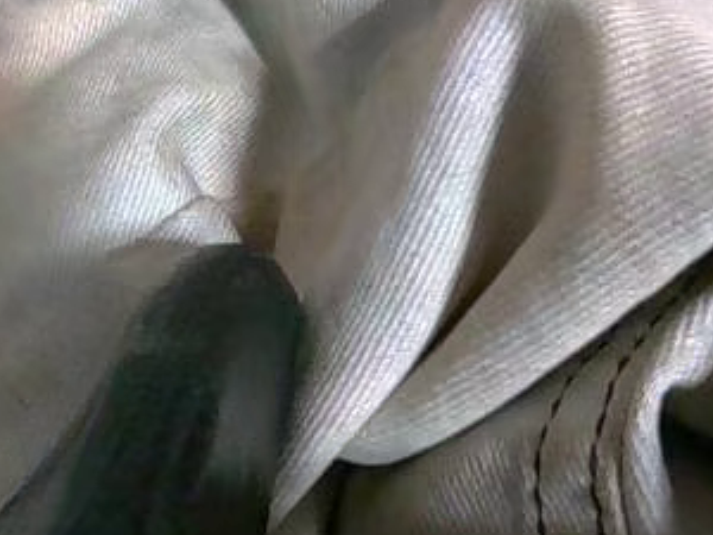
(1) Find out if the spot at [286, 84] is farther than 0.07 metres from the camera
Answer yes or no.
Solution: yes
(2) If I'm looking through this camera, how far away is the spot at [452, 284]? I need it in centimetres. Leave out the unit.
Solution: 8.7
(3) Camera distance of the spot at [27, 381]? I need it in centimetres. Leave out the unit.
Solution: 10.9
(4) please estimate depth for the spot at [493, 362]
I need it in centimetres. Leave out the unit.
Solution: 8.2
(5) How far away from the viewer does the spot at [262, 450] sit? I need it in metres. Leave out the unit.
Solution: 0.080
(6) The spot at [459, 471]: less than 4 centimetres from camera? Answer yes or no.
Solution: no
